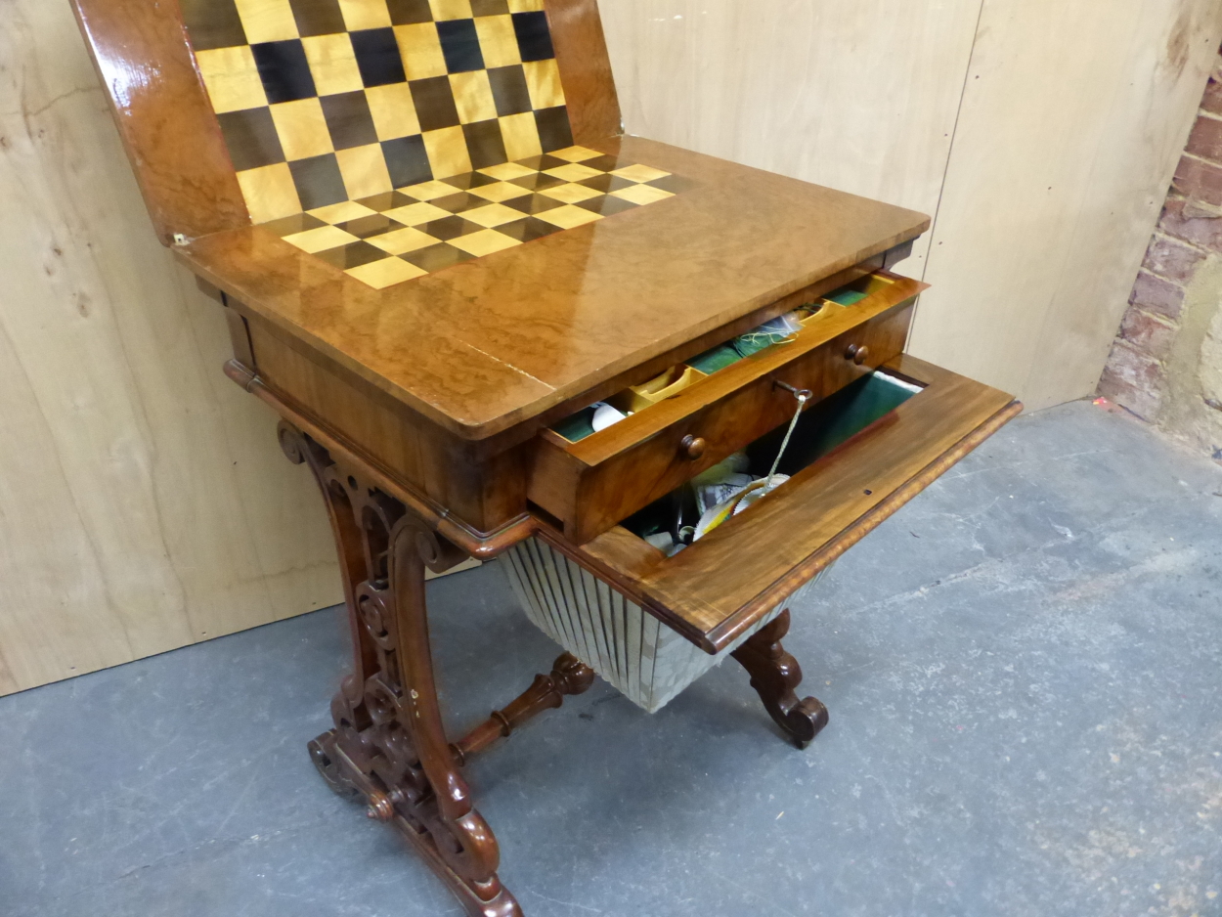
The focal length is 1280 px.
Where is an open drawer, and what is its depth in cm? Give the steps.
Position in the image: (803, 510)
Edges: (641, 605), (1001, 393)
Span in pixels = √((1001 - 641)² + (605 - 393)²) = 418 px
Physical span ≈ 37.8 cm
Depth = focal length · physical span / span in pixels = 1280 · 37.8 / 418 = 115.8 cm
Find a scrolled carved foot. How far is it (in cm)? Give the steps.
Position in the image: (781, 682)
Edges: (758, 633), (809, 744)
Span in pixels = √((809 - 758)² + (744 - 633)²) = 122 px
Physical span ≈ 17.1 cm
Depth = focal length · physical span / span in pixels = 1280 · 17.1 / 122 = 179.4 cm
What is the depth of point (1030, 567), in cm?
220.9
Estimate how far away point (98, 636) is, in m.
1.862
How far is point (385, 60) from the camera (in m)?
1.400
